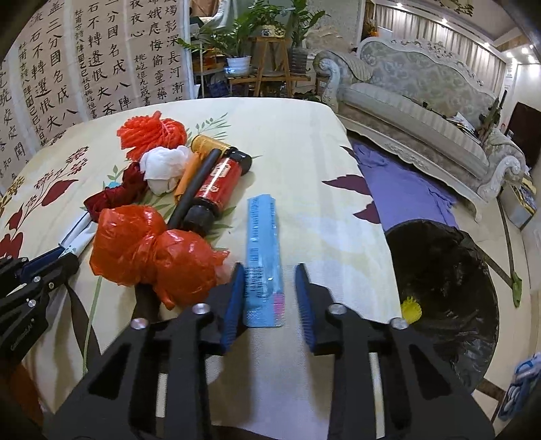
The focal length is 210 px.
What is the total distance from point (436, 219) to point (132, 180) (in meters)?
1.429

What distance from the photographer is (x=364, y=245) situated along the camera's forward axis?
0.462 feet

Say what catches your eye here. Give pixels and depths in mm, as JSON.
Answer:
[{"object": "blue packet", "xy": [264, 254], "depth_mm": 124}]

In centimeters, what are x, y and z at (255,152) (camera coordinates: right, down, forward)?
(-1.6, -7.1, 21.7)

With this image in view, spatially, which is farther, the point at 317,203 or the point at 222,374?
the point at 317,203

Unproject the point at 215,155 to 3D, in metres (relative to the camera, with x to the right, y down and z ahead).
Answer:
(-0.047, -0.054, 0.169)

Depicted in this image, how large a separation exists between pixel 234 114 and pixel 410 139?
1.438m

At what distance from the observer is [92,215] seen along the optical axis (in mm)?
137

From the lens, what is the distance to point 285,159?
208mm

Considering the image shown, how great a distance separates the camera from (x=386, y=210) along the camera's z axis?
102.3 centimetres

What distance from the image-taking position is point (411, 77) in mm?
1255

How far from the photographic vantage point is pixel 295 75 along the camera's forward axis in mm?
1150

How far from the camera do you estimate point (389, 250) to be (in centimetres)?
13.8

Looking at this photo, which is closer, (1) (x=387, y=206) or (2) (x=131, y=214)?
(2) (x=131, y=214)

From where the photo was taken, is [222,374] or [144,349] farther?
[222,374]

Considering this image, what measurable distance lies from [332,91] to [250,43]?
735mm

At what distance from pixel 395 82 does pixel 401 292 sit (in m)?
1.998

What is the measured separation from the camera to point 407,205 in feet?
3.464
